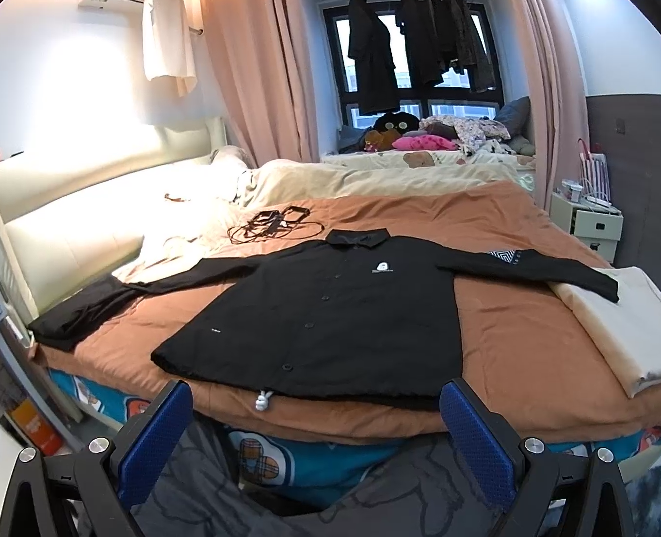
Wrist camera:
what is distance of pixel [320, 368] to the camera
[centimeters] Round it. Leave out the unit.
39
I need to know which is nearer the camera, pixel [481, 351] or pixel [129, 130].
pixel [481, 351]
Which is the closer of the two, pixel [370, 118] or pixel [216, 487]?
pixel [216, 487]
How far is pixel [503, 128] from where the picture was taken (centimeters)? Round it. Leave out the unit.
175
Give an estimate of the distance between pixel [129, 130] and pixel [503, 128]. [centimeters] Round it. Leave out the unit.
238
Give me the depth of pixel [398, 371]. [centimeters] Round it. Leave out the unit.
36
